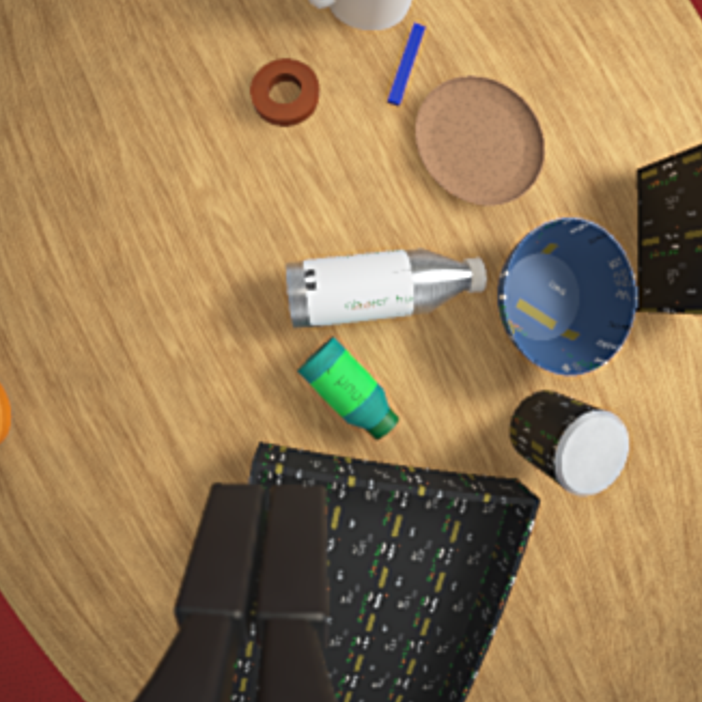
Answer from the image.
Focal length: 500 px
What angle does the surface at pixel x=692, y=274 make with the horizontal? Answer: 90°
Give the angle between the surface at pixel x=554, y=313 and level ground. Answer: 0°
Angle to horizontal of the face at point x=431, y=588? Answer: 0°
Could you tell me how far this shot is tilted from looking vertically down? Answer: 7°
